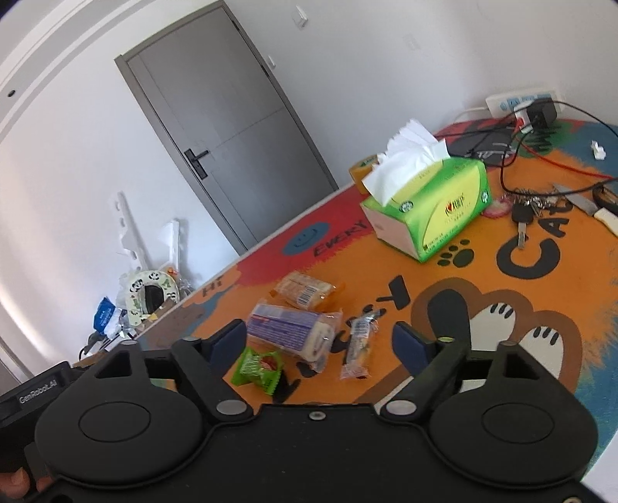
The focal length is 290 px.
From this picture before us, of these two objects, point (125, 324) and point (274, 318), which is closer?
point (274, 318)

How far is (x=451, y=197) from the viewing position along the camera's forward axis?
0.28m

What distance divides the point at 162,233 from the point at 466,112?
6.101 ft

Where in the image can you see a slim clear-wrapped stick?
(359, 346)

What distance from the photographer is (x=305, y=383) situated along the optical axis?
24.3 centimetres

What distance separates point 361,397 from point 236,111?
1.92 metres

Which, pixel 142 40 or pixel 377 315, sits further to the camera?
pixel 142 40

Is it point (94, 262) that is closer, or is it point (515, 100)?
point (515, 100)

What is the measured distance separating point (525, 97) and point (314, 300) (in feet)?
1.83

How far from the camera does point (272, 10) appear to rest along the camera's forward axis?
104.5cm

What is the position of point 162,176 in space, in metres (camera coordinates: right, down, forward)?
(-1.021, -0.519, 1.664)

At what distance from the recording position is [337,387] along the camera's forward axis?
0.22 m

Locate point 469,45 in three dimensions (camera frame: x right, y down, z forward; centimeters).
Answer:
(35.7, -49.4, 47.5)

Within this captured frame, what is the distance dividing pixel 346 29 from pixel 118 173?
1.63 meters

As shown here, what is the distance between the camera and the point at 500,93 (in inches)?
19.77

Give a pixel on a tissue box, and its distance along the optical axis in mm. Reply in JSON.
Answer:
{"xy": [433, 201], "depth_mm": 270}

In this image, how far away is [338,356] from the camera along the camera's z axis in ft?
0.83

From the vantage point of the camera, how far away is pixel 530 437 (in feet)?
0.12

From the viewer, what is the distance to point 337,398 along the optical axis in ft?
0.70
